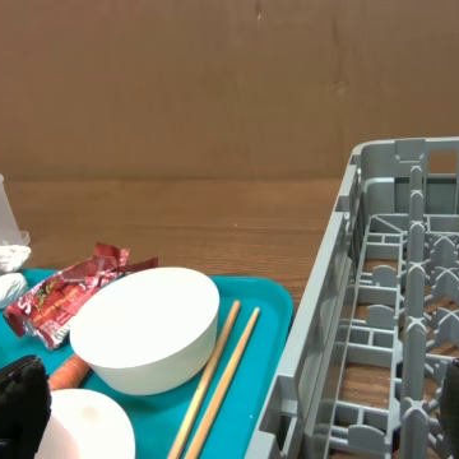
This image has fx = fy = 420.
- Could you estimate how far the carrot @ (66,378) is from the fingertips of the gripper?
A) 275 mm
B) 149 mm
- A
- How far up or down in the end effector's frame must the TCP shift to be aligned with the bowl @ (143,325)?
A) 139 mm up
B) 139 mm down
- B
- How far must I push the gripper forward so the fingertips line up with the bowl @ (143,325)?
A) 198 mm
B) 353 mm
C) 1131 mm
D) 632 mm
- A
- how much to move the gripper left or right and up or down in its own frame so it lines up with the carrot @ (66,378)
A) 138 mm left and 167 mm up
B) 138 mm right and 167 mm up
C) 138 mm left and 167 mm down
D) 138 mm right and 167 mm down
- C
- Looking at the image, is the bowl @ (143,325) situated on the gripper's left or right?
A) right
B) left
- B
